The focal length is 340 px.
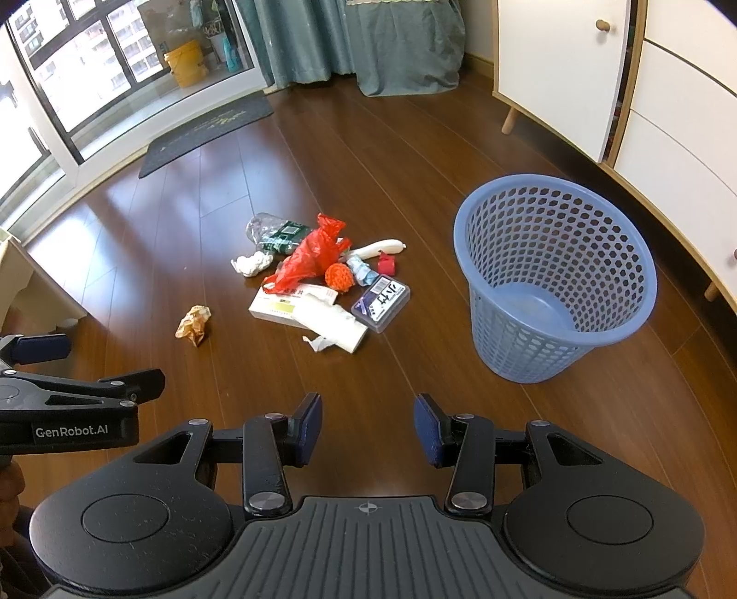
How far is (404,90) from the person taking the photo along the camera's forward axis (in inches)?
40.00

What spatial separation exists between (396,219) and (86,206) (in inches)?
57.44

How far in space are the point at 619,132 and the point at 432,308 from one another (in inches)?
20.14

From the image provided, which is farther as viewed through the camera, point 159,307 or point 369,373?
point 159,307

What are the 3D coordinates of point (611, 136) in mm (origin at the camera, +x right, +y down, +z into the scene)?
(484, -363, 455)

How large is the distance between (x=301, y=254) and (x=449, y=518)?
21.03 inches

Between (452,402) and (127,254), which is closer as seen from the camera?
(452,402)

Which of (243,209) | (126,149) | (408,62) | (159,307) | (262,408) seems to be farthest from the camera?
(126,149)

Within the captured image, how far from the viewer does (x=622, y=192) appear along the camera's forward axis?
0.613 metres

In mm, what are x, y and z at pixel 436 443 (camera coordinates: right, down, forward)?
(22, 35, 94)

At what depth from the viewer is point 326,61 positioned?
109.1cm

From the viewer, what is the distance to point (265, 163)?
886 mm

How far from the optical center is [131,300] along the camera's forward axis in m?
0.706

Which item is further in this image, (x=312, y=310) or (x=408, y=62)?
(x=408, y=62)

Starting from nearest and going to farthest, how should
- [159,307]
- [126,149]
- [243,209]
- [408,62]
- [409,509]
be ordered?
1. [409,509]
2. [159,307]
3. [243,209]
4. [408,62]
5. [126,149]

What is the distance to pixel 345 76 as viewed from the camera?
1211mm

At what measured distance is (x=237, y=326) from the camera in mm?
597

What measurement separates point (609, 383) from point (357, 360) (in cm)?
40.0

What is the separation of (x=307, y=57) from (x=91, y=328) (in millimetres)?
1223

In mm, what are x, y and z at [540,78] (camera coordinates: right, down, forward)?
(389, -532, 524)

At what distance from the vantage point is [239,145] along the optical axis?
3.280ft

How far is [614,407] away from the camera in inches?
15.65

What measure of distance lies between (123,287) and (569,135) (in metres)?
1.117
